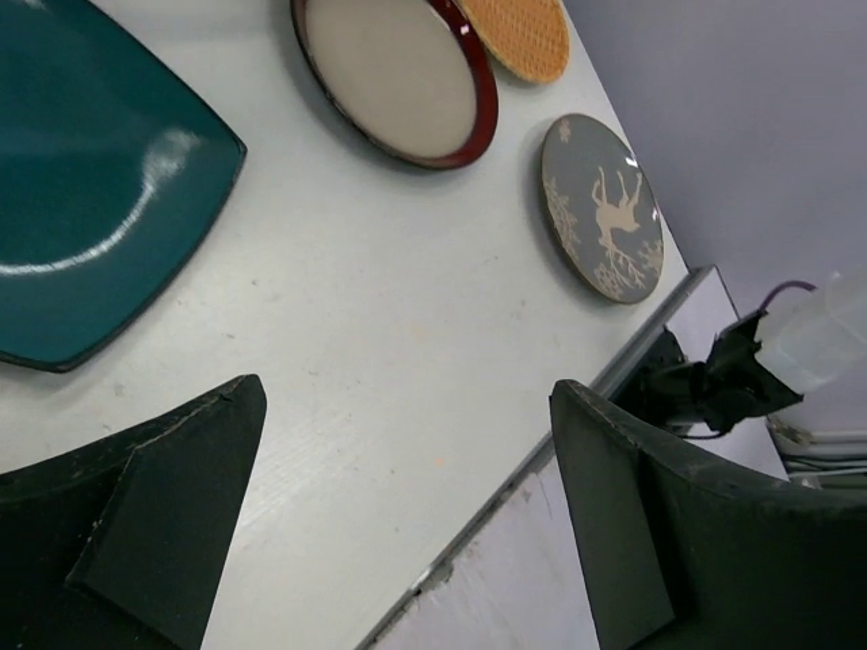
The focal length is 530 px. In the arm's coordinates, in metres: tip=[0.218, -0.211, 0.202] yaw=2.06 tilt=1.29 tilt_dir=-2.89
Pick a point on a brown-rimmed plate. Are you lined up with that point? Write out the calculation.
Brown-rimmed plate: pixel (401, 67)
Going straight down, the gripper lands at: (198, 444)
Gap right in the picture ≈ 0.117 m
Gap up in the picture ≈ 0.320 m
Picture right, in the arm's axes = (cos(yaw), sin(yaw)) = (cos(2.06), sin(2.06)) = (-0.470, 0.883)
Picture up, in the arm's axes = (-sin(yaw), cos(yaw)) = (-0.883, -0.470)
Move = gap right * picture right + gap up * picture up = 0.117 * (-0.470, 0.883) + 0.320 * (-0.883, -0.470) = (-0.338, -0.047) m
Goal = tip + move = (0.218, -0.211) + (-0.338, -0.047) = (-0.120, -0.258) m
Distance to move = sqrt((-0.338)^2 + (-0.047)^2) = 0.341 m
Lined up (within 0.02 m)? 0.341 >= 0.02, so no
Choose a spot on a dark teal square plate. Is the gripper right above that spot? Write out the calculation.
Dark teal square plate: pixel (122, 165)
Going straight down, the gripper lands at: (198, 444)
Gap right in the picture ≈ -0.065 m
Gap up in the picture ≈ 0.138 m
Picture right, in the arm's axes = (cos(yaw), sin(yaw)) = (cos(2.06), sin(2.06)) = (-0.470, 0.883)
Picture up, in the arm's axes = (-sin(yaw), cos(yaw)) = (-0.883, -0.470)
Move = gap right * picture right + gap up * picture up = -0.065 * (-0.470, 0.883) + 0.138 * (-0.883, -0.470) = (-0.091, -0.122) m
Goal = tip + move = (0.218, -0.211) + (-0.091, -0.122) = (0.127, -0.333) m
Distance to move = sqrt((-0.091)^2 + (-0.122)^2) = 0.152 m
Lined up (within 0.02 m)? 0.152 >= 0.02, so no
